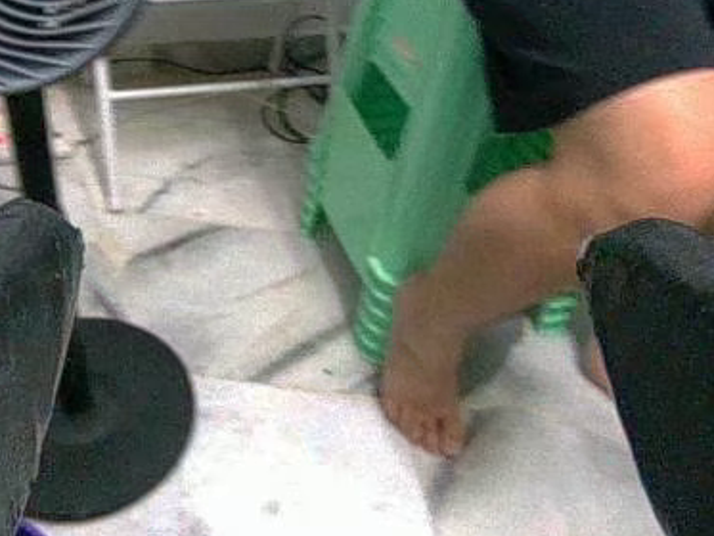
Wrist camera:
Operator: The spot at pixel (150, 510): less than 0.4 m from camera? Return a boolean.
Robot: False
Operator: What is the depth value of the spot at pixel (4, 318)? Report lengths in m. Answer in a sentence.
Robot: I'd say 0.071 m.
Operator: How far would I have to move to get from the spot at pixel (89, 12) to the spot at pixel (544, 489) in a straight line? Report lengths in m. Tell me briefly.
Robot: Around 0.794 m.
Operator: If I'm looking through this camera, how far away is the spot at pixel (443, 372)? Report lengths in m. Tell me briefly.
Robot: Depth: 0.965 m.
